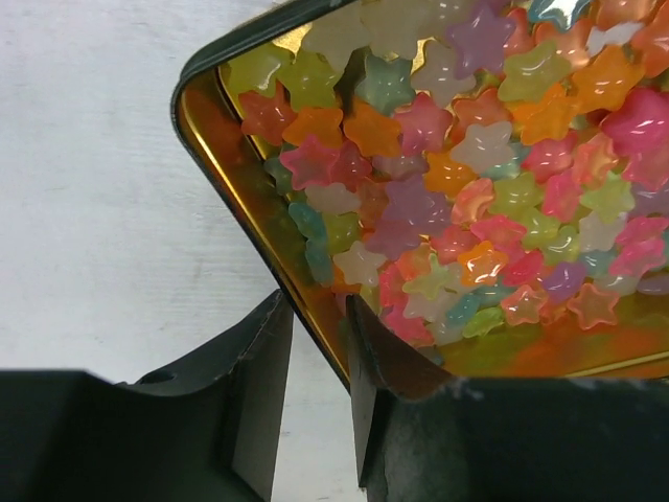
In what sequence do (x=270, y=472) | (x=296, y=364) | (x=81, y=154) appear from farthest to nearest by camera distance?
(x=296, y=364) > (x=81, y=154) > (x=270, y=472)

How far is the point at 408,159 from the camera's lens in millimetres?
128

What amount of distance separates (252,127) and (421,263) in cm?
7.5

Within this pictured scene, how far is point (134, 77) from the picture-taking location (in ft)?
0.465

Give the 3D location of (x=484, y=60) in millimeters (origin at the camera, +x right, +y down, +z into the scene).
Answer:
(41, -53, 111)

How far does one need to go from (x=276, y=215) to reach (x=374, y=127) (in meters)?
0.042

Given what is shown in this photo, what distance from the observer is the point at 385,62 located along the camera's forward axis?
11.2 cm

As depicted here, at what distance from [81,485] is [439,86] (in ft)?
0.384

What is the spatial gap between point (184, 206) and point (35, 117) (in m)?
0.061

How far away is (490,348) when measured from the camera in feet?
0.554

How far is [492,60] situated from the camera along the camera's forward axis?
11.1 cm

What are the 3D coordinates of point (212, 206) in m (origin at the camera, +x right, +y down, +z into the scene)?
(-0.051, -0.021, 0.174)

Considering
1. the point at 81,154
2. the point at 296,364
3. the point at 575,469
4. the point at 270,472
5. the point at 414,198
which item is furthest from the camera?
the point at 296,364

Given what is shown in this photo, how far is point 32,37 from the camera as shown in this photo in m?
0.134

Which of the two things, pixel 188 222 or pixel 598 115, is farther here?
pixel 188 222

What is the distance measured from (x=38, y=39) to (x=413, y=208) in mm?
136

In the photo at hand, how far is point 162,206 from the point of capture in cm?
17.3

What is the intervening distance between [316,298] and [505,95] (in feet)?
0.289

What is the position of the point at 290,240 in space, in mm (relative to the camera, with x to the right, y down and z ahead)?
(-14, -5, 139)

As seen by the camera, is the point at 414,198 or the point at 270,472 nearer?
the point at 270,472

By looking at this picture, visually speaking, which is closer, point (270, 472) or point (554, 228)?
point (270, 472)

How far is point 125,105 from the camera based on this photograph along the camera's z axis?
147 mm

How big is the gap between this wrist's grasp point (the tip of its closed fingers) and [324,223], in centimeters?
2.9

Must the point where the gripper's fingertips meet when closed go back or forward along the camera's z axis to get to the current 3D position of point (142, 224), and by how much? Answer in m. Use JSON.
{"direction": "forward", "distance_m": 0.029}

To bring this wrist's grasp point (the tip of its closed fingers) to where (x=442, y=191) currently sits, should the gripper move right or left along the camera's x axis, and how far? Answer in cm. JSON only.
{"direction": "right", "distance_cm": 4.1}

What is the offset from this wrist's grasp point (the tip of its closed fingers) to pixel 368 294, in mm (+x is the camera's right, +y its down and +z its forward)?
(19, -2, 8)

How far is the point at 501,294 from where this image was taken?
158 millimetres
